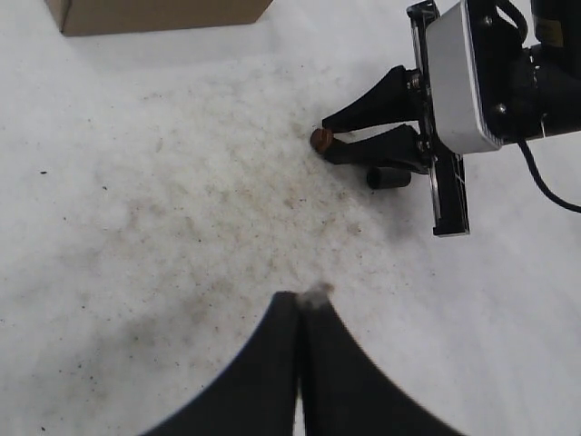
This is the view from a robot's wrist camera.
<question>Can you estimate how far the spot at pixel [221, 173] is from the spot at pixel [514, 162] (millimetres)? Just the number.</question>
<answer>347</answer>
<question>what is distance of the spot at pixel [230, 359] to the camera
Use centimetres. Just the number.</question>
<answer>24.3</answer>
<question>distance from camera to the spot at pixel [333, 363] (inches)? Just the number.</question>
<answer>3.2</answer>
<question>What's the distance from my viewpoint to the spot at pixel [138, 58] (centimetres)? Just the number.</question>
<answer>29.1</answer>
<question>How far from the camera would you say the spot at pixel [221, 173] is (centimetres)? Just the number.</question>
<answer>28.8</answer>
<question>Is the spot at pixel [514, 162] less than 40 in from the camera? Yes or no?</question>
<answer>Yes.</answer>
